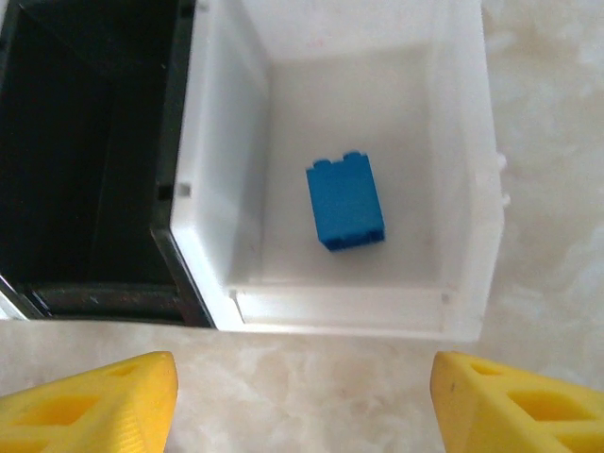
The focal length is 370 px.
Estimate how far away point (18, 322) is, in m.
0.254
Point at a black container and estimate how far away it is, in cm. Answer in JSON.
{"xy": [92, 70], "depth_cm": 25.4}
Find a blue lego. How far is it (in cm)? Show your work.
Pixel: (344, 200)
Endpoints: (336, 161), (354, 246)
Size in pixels = sqrt((354 - 336)**2 + (246 - 161)**2) = 87 px
True size ~ 4.6 cm
Depth = focal length * true size / size in pixels = 370 * 4.6 / 87 = 19.6 cm
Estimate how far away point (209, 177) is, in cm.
16.6
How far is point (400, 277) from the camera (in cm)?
19.7
